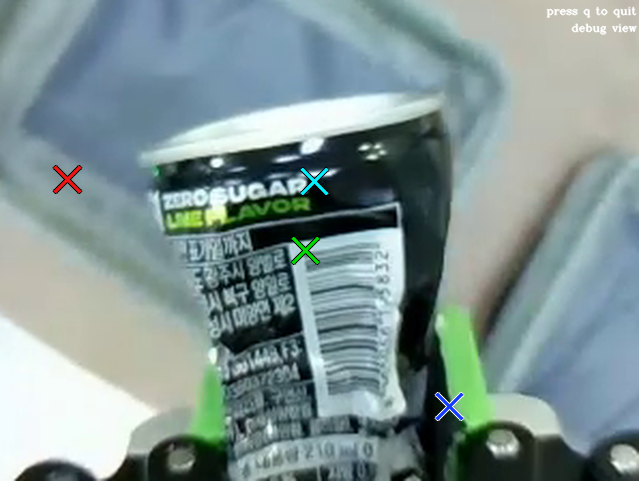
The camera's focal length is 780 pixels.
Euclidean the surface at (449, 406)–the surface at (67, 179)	41 cm
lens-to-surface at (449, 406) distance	12 cm
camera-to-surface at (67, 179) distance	48 cm
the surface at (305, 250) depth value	11 cm
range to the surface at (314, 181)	11 cm
